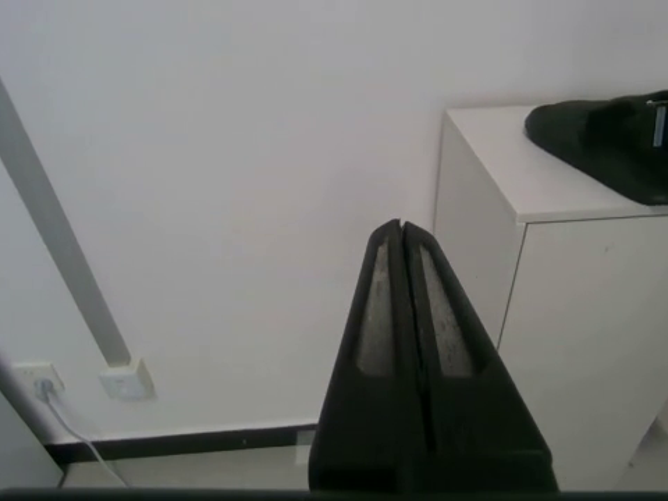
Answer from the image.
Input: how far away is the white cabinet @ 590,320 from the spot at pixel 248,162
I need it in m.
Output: 0.393
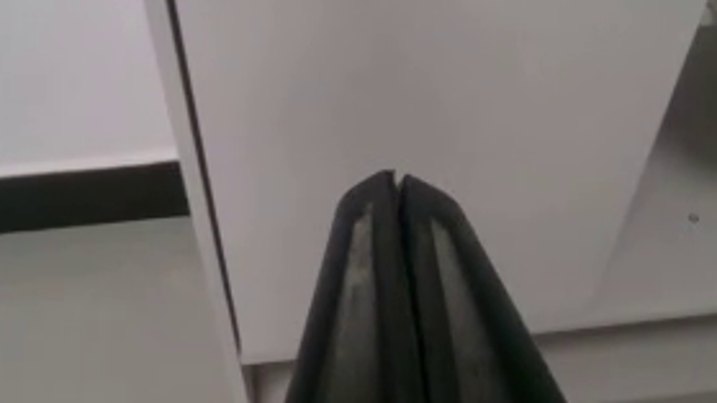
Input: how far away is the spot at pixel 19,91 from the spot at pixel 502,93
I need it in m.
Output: 0.375
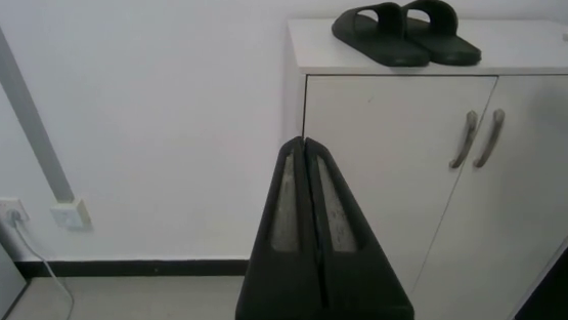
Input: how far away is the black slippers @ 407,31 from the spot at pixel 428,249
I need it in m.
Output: 0.316
